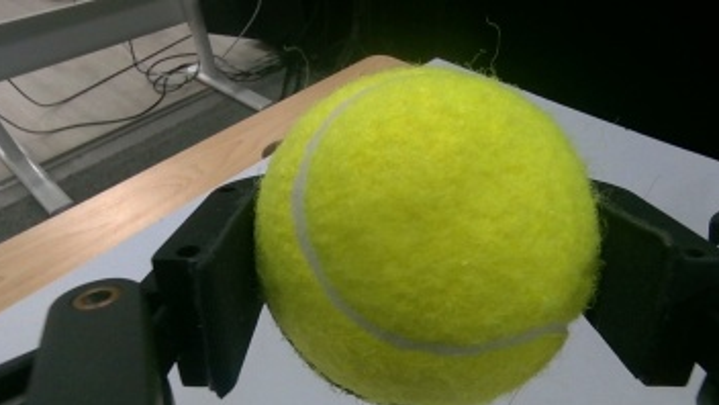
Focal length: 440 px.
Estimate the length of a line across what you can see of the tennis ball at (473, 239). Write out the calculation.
Actual size ≈ 6.9 cm
Endpoints: (256, 239), (597, 239)
Apparent size = 597 - 256 = 341 px
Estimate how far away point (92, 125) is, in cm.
168.8
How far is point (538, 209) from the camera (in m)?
0.080
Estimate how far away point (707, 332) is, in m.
0.077
